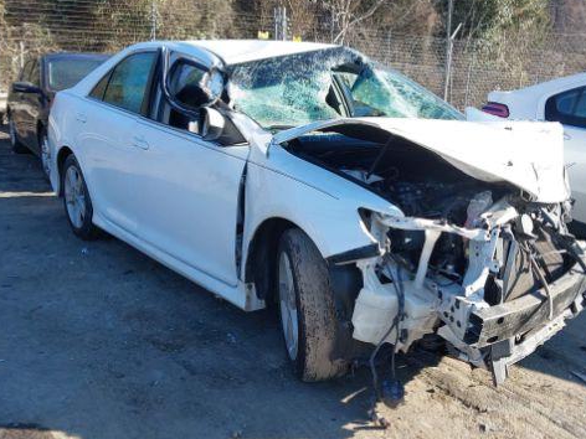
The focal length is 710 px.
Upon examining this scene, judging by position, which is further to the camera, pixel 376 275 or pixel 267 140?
pixel 267 140

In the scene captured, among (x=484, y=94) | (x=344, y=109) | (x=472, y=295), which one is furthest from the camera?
(x=484, y=94)

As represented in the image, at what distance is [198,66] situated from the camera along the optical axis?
4.77 metres

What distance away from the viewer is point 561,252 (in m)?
3.92

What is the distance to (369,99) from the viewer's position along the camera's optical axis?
4.98 meters

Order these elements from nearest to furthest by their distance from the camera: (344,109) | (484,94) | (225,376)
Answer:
1. (225,376)
2. (344,109)
3. (484,94)

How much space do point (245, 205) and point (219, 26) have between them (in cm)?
1501

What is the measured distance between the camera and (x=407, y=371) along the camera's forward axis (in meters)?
4.03

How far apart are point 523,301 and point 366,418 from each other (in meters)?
0.97

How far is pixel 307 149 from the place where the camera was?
4.08 m

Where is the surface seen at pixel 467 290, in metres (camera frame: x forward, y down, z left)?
(3.15, 0.32, -0.78)

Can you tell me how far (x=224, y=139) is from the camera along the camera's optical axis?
4.18 m

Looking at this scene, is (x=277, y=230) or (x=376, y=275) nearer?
(x=376, y=275)

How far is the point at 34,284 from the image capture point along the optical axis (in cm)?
530

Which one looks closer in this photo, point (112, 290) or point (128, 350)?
point (128, 350)

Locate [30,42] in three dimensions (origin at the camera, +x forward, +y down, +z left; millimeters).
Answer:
(14950, -3676, 5460)

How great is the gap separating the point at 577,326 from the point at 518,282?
1.61 m

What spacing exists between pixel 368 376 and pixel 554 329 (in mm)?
1047

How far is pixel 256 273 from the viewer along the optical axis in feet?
13.4

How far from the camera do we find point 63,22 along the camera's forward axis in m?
15.8

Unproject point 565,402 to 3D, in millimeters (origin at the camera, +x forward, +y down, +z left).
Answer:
(3763, 987, -1469)

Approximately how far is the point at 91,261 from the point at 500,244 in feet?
11.9

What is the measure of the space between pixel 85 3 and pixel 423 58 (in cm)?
791
